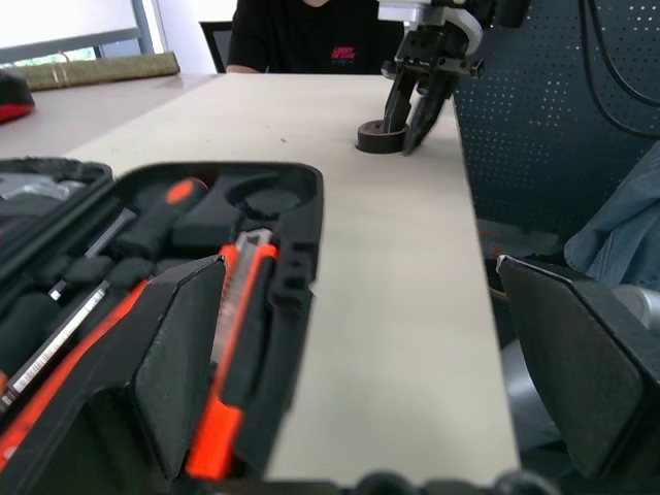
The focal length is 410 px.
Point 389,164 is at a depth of 35 cm.
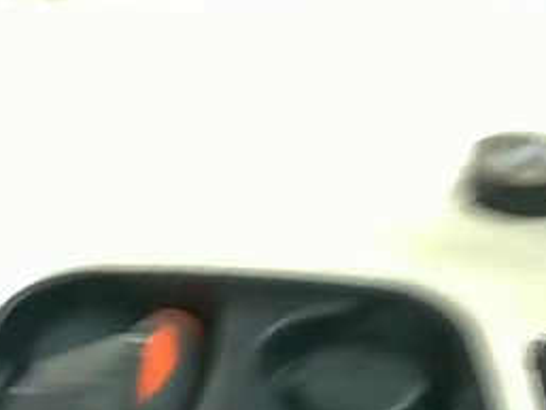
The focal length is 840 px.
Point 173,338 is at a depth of 23 cm.
